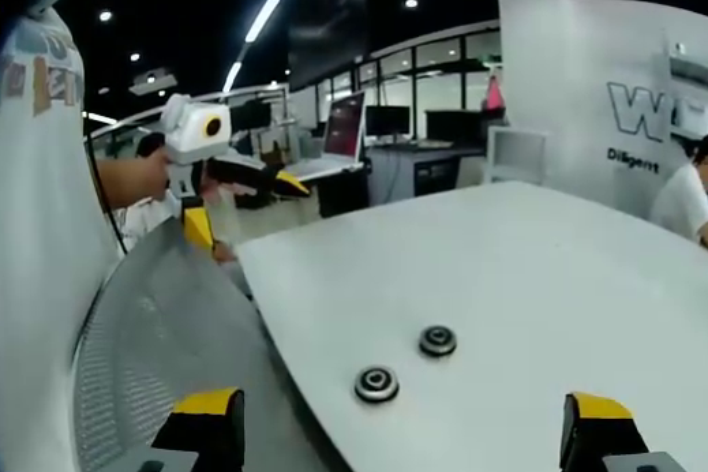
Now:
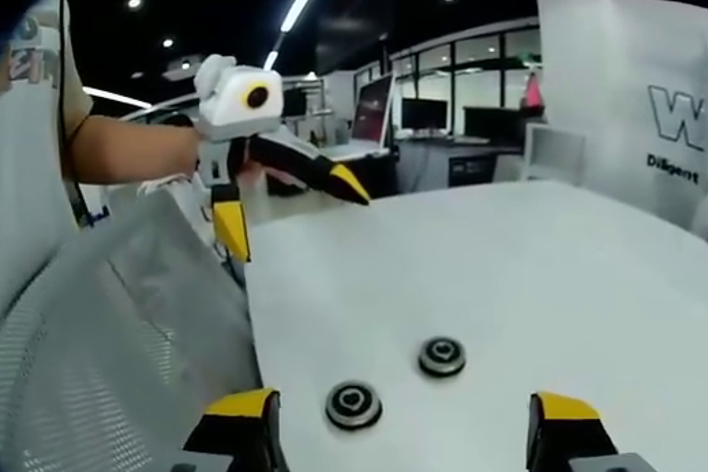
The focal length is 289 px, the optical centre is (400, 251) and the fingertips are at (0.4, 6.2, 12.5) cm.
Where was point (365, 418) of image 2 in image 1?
[386, 393]
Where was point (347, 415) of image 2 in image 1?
[372, 391]
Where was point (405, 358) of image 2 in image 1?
[407, 343]
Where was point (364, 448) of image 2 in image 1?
[390, 419]
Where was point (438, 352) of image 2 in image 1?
[435, 337]
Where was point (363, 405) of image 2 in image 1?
[385, 383]
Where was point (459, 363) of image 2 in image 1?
[451, 345]
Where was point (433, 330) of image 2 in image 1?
[427, 321]
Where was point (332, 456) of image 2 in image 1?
[365, 426]
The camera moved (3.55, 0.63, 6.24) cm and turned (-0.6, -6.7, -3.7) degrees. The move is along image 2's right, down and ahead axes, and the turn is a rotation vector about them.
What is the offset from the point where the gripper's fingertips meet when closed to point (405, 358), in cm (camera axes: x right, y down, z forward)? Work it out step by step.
Same point in image 1: (407, 343)
Lens distortion: small
With the camera's turn undone = (407, 343) rotated by (0.6, 6.7, 3.7) degrees = (435, 342)
Parallax in x = 435 − 405 = 30 px
Pixels from centre = 435 − 400 = 35 px
Depth = (focal length × move right − pixels from centre × move ahead) / parallax = (289 × 3.55 − 35 × 6.24) / 30 = (1025.95 − 218.4) / 30 = 807.55 / 30 = 26.9 cm
Right of the camera ≈ 0.5 cm
Down from the camera ≈ 10.3 cm
From the fingertips = (right, down, depth) − fingertips = (0.5, 10.3, 26.9) − (0.4, 6.2, 12.5) = (0.1, 4.1, 14.4) cm
Is that point where the fingertips would close? no
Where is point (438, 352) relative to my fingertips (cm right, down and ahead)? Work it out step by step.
Same point in image 1: (435, 337)
Lens distortion: small
With the camera's turn undone = (435, 337) rotated by (0.6, 6.7, 3.7) degrees = (464, 339)
Parallax in x = 464 − 438 = 26 px
Pixels from centre = 464 − 400 = 64 px
Depth = (focal length × move right − pixels from centre × move ahead) / parallax = (289 × 3.55 − 64 × 6.24) / 26 = (1025.95 − 399.36) / 26 = 626.59 / 26 = 24.1 cm
Right of the camera ≈ 3.3 cm
Down from the camera ≈ 8.8 cm
From the fingertips = (right, down, depth) − fingertips = (3.3, 8.8, 24.1) − (0.4, 6.2, 12.5) = (2.9, 2.6, 11.6) cm
Is that point where the fingertips would close? no
